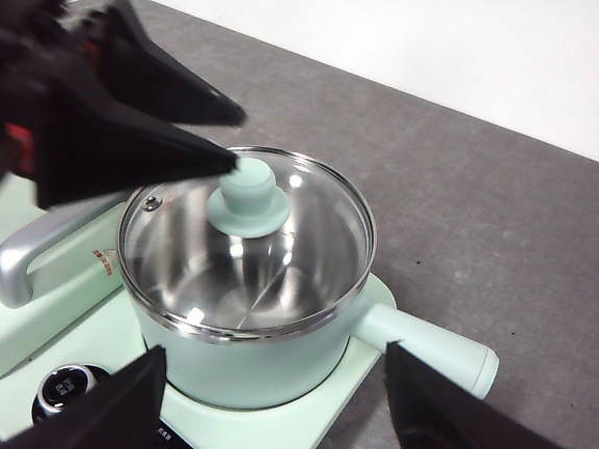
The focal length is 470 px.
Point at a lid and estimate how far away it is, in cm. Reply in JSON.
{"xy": [256, 227], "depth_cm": 26.1}
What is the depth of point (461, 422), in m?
0.081
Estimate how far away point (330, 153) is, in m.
0.586
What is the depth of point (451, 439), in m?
0.085
